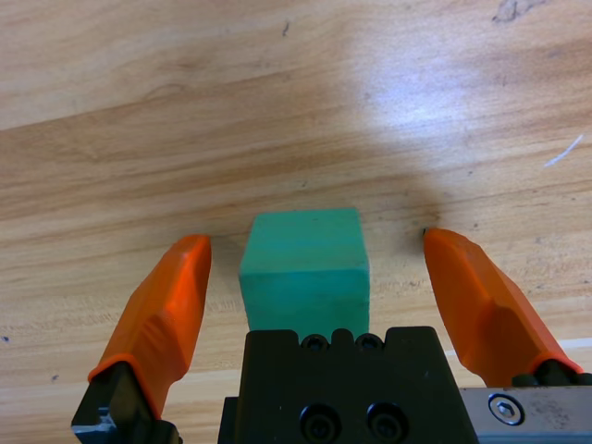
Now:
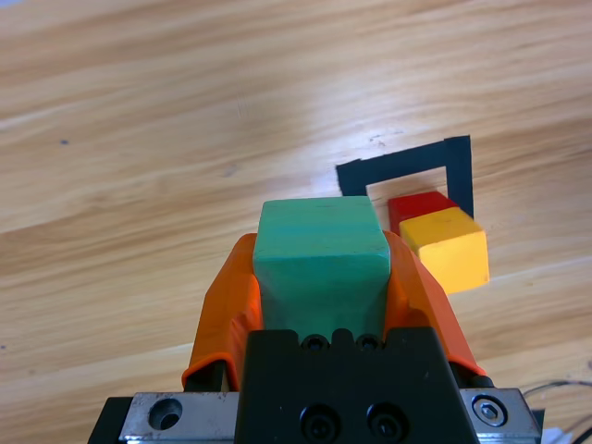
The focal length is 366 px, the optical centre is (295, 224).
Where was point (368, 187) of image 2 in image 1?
out of view
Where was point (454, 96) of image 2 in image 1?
out of view
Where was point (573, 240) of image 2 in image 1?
out of view
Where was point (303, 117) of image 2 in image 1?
out of view
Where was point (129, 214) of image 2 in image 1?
[253, 105]
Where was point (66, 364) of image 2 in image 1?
hidden
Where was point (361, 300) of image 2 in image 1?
moved
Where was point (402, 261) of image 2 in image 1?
on the gripper
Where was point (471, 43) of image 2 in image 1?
out of view
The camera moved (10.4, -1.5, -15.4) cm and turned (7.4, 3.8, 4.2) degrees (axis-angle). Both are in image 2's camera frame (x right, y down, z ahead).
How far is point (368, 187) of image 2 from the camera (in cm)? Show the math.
Same point in image 1: out of view, so can't triangulate
Depth ≈ 28.2 cm
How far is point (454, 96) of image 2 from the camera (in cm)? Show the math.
Same point in image 1: out of view, so can't triangulate
Depth ≈ 25.9 cm
